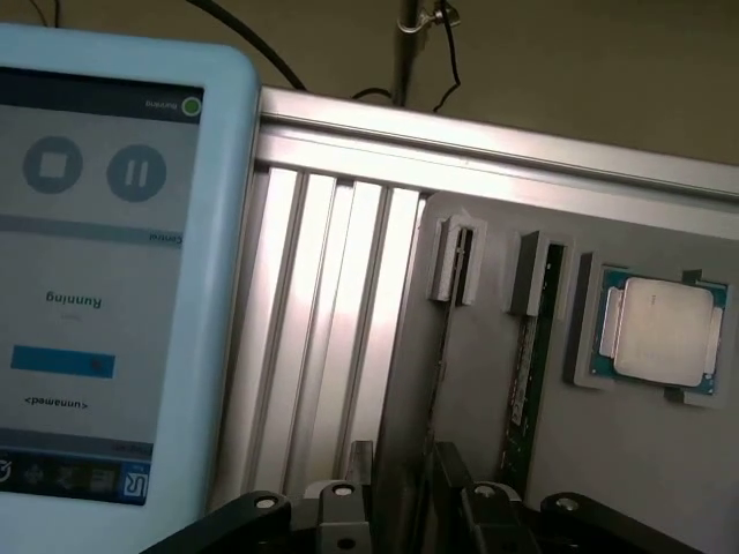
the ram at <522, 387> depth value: 196 millimeters
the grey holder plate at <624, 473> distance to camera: 200 millimeters
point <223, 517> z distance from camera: 86 millimeters
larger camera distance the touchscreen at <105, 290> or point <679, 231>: Point <679, 231>
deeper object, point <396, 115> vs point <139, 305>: Point <396, 115>
